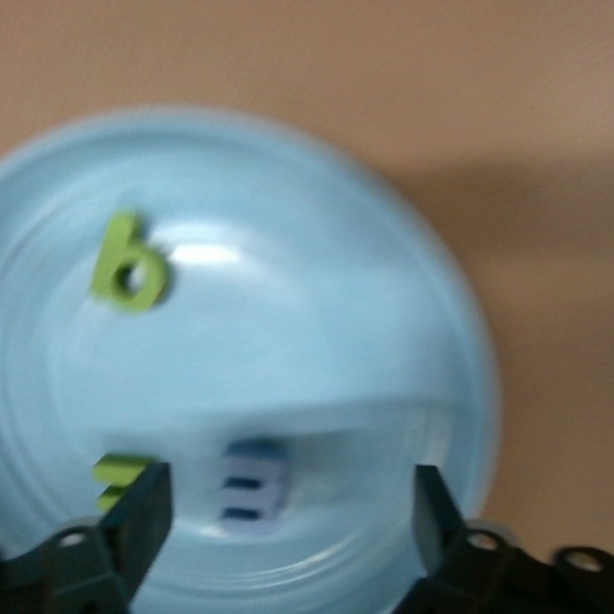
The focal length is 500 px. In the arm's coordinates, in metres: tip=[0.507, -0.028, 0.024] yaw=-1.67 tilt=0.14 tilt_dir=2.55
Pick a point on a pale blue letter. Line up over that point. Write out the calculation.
Pale blue letter: at (248, 481)
Spot straight below the gripper: (299, 461)
Gap right in the picture ≈ -0.019 m
Gap up in the picture ≈ -0.008 m
Picture right, in the arm's axes = (cos(yaw), sin(yaw)) = (cos(-1.67), sin(-1.67)) = (-0.099, -0.995)
Picture up, in the arm's axes = (-sin(yaw), cos(yaw)) = (0.995, -0.099)
Move = gap right · picture right + gap up · picture up = -0.019 · (-0.099, -0.995) + (-0.008) · (0.995, -0.099) = (-0.006, 0.020) m
Target = tip + move = (0.507, -0.028) + (-0.006, 0.020) = (0.501, -0.008) m
Length of the move = √((-0.006)² + 0.020²) = 0.021 m
Lined up before the move (within 0.02 m)? 0.021 ≥ 0.02, so no
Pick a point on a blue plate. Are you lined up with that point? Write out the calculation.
Blue plate: at (421, 296)
Spot straight below the gripper: (299, 461)
Gap right in the picture ≈ 0.043 m
Gap up in the picture ≈ 0.066 m
Picture right, in the arm's axes = (cos(yaw), sin(yaw)) = (cos(-1.67), sin(-1.67)) = (-0.099, -0.995)
Picture up, in the arm's axes = (-sin(yaw), cos(yaw)) = (0.995, -0.099)
Move = gap right · picture right + gap up · picture up = 0.043 · (-0.099, -0.995) + 0.066 · (0.995, -0.099) = (0.061, -0.049) m
Target = tip + move = (0.507, -0.028) + (0.061, -0.049) = (0.568, -0.077) m
Length of the move = √(0.061² + (-0.049)²) = 0.078 m
Lined up (within 0.02 m)? 0.078 ≥ 0.02, so no
